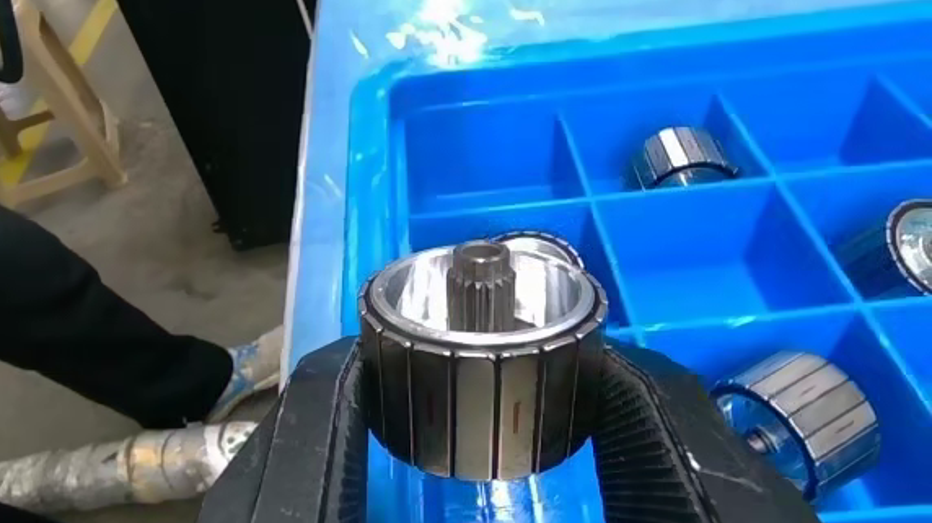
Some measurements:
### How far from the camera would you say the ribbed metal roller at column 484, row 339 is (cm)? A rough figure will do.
Around 8cm.

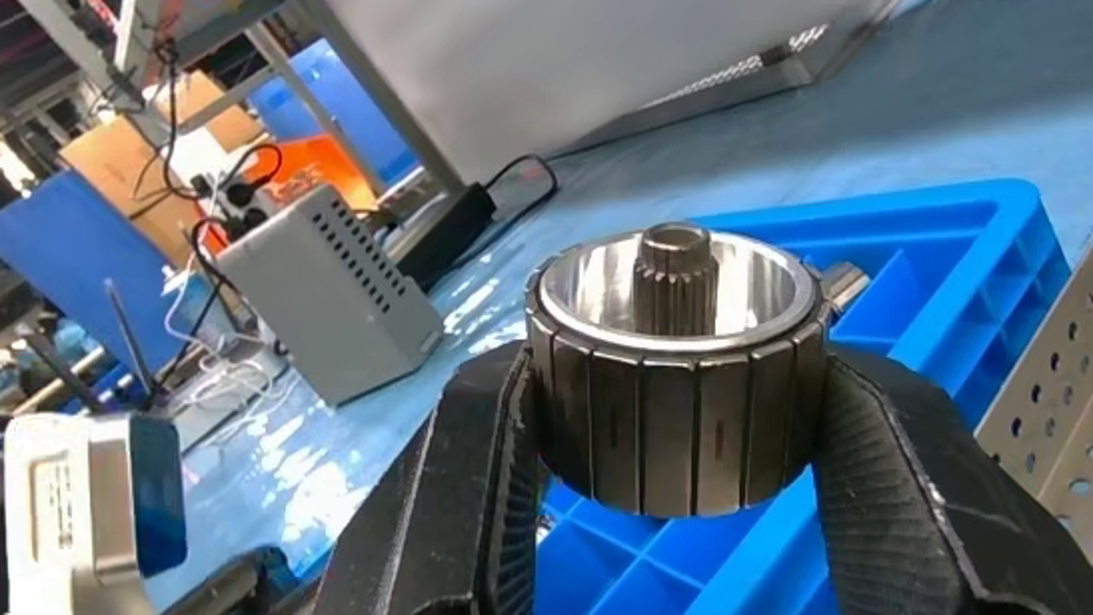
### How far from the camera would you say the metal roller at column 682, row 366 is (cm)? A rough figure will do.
Around 8cm.

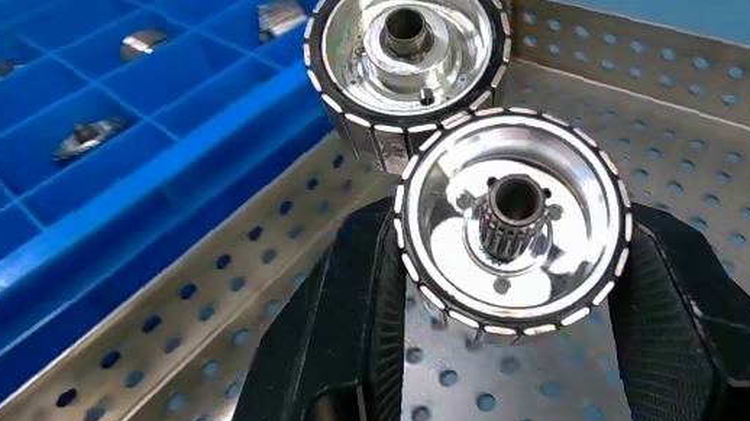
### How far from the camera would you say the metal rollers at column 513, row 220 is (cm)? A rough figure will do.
Around 8cm.

